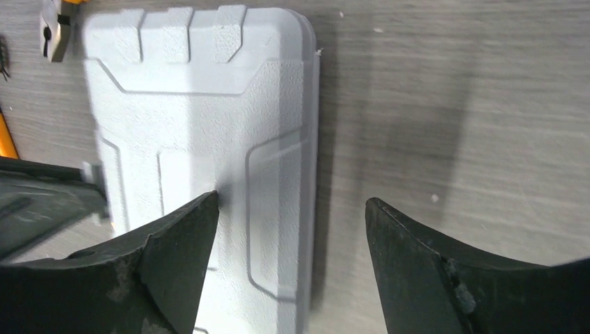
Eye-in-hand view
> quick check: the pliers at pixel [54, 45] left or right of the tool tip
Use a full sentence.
For alignment with the pliers at pixel [54, 45], the direction of travel is left.
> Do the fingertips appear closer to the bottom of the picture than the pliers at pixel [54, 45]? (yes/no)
Yes.
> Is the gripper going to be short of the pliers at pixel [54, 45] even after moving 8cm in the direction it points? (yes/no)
yes
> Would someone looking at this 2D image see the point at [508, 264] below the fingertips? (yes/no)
Yes.
